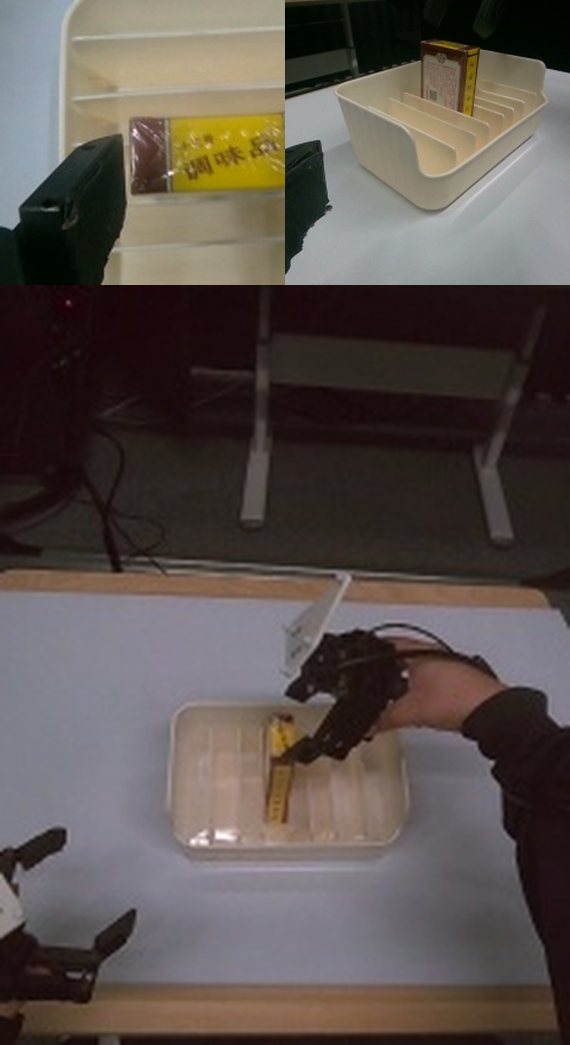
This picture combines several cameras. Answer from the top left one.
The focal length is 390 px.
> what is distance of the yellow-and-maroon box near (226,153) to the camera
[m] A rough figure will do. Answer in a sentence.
The distance between the camera and the yellow-and-maroon box near (226,153) comes out to 0.11 m.
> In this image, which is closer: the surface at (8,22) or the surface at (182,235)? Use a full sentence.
Between the surface at (8,22) and the surface at (182,235), the lens is nearest to the surface at (182,235).
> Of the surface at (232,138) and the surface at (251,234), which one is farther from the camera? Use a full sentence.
When the surface at (251,234) and the surface at (232,138) are compared by camera distance, the farther is the surface at (251,234).
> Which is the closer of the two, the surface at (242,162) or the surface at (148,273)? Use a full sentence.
Of the surface at (242,162) and the surface at (148,273), the one in front from the camera's view is the surface at (242,162).
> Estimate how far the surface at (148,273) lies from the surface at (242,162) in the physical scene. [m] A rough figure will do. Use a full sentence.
In the real scene, the surface at (242,162) and the surface at (148,273) are separated by 0.14 m, point to point.
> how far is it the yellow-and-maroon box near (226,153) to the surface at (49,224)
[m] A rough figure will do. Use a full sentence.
The estimated distance from the surface at (49,224) to the yellow-and-maroon box near (226,153) is 0.06 m.
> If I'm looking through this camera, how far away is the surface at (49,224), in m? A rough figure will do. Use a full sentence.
Measured from the camera, the surface at (49,224) is 0.07 m away.
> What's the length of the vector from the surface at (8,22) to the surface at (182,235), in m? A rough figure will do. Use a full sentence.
A string stretched from the surface at (8,22) to the surface at (182,235) would measure 0.18 m.
